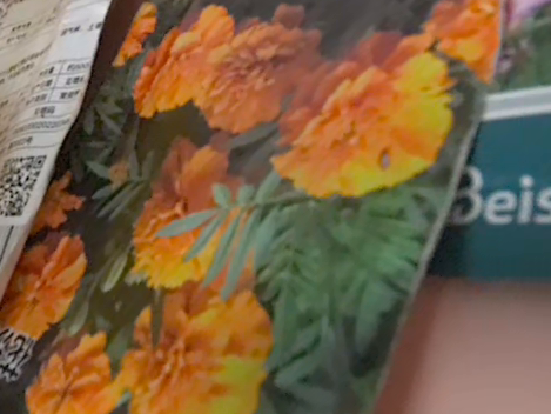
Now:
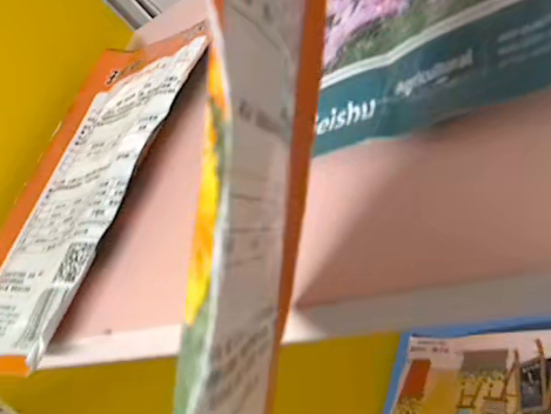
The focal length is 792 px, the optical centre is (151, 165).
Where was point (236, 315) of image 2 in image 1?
moved
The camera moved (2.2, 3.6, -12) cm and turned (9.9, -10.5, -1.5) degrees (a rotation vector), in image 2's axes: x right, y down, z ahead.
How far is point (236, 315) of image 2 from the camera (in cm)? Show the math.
Match in image 1: it moved, so can't triangulate
Estimated depth ≈ 9.1 cm
